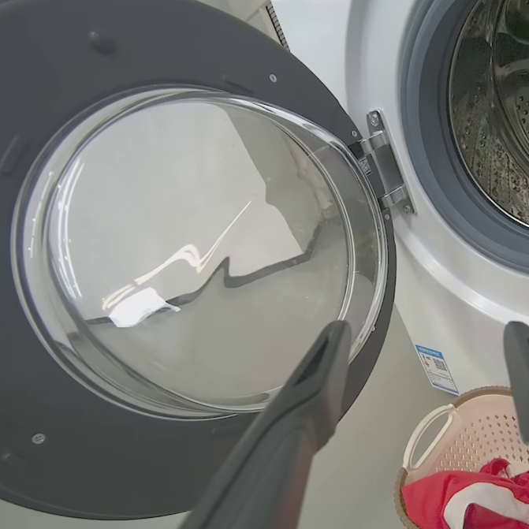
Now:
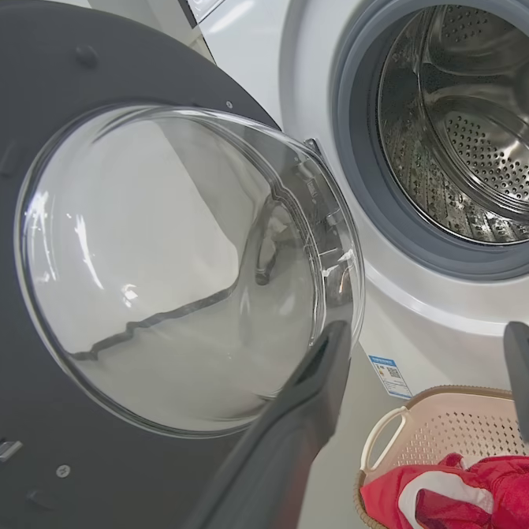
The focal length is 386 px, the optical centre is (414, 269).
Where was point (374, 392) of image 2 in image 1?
[417, 384]
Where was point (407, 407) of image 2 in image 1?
[455, 406]
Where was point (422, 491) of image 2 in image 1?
[472, 505]
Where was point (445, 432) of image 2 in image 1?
[492, 434]
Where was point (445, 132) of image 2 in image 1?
[515, 110]
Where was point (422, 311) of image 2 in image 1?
[479, 304]
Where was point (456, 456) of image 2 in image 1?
[502, 462]
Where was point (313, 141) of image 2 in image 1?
[377, 113]
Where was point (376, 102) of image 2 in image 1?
[449, 71]
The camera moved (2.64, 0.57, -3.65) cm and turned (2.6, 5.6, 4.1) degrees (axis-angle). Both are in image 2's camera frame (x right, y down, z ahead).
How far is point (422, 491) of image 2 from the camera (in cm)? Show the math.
Match in image 1: (472, 505)
Lens distortion: small
Corrected for the turn = (472, 505) rotated by (-2.6, -5.6, -4.1) degrees = (453, 523)
Disparity in y = 523 - 491 = 32 px
Pixels from centre = 523 - 269 = 254 px
Depth = (focal length * move down - pixels from centre * move ahead) / disparity = (386 * 0.57 - 254 * (-3.65)) / 32 = (220.02 - (-927.1)) / 32 = 1147.12 / 32 = 35.8 cm
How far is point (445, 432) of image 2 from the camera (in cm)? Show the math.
Match in image 1: (492, 434)
Lens distortion: small
Corrected for the turn = (492, 434) rotated by (-2.6, -5.6, -4.1) degrees = (467, 447)
Disparity in x = 467 - 445 = 22 px
Pixels from centre = 467 - 414 = 53 px
Depth = (focal length * move right - pixels from centre * move ahead) / disparity = (386 * 2.64 - 53 * (-3.65)) / 22 = (1019.04 - (-193.45)) / 22 = 1212.49 / 22 = 55.1 cm
